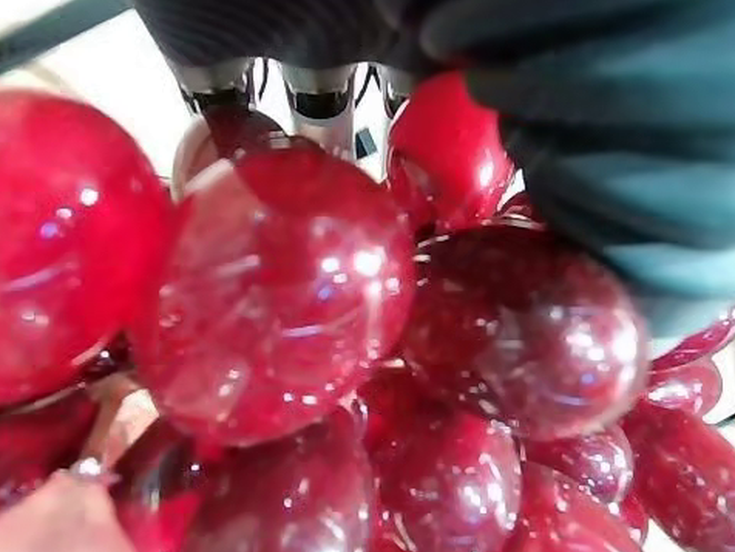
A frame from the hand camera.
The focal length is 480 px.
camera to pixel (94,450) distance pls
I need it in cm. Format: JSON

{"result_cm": 7.0}

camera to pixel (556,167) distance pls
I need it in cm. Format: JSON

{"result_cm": 5.2}

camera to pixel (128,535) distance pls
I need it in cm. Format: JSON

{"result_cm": 6.2}

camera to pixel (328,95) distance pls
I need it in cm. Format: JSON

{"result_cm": 10.4}

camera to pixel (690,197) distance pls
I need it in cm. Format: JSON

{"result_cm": 4.7}

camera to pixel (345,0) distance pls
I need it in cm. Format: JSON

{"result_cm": 6.4}

